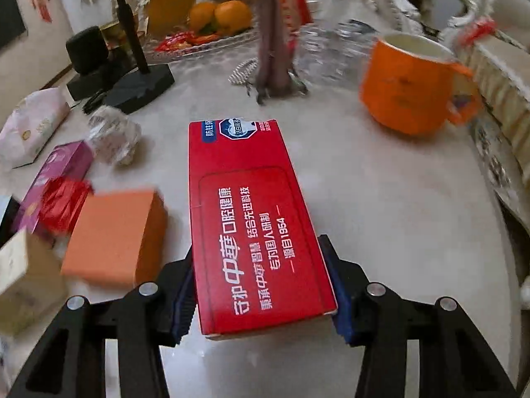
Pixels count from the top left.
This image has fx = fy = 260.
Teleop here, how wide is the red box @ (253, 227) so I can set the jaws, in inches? 1.9
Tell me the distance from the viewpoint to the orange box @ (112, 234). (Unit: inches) 5.6
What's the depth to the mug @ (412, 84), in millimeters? 167
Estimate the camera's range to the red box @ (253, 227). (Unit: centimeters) 9.6
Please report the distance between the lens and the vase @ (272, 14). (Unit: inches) 8.5
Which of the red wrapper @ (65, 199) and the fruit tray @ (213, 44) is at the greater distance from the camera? fruit tray
